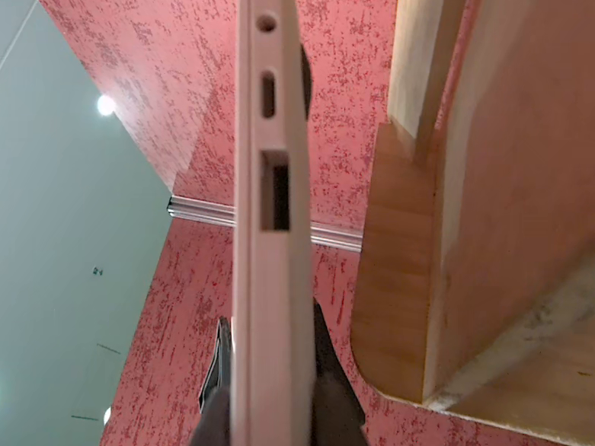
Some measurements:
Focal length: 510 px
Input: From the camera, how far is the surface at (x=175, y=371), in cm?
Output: Approximately 108.1 cm.
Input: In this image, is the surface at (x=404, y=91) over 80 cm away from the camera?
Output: Nope.
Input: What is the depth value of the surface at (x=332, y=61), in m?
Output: 0.605 m.
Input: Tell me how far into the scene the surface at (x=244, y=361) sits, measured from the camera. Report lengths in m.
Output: Somewhere near 0.076 m.
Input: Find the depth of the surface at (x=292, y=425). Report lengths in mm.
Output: Close to 75 mm.
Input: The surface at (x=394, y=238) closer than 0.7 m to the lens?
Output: Yep.
